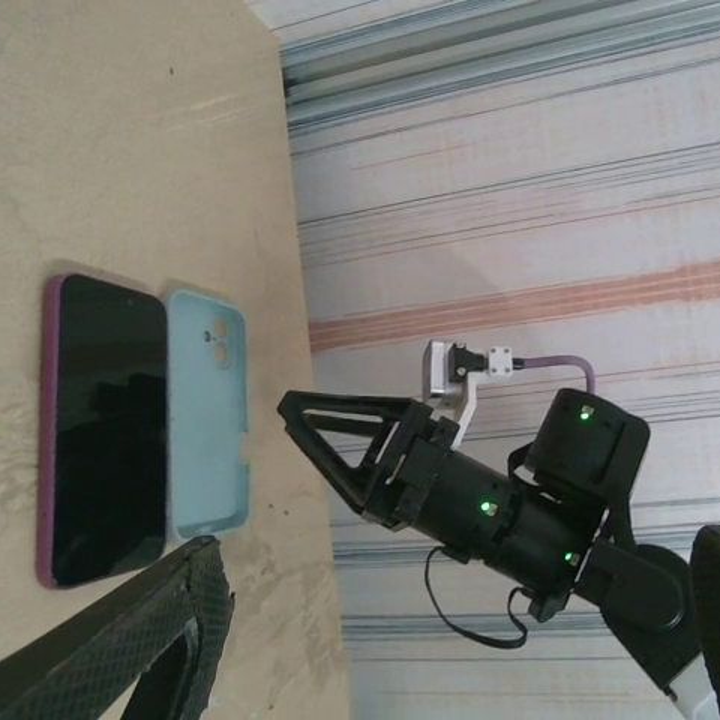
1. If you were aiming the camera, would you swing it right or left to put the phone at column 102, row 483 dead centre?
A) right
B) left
B
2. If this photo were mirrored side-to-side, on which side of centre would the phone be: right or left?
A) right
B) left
A
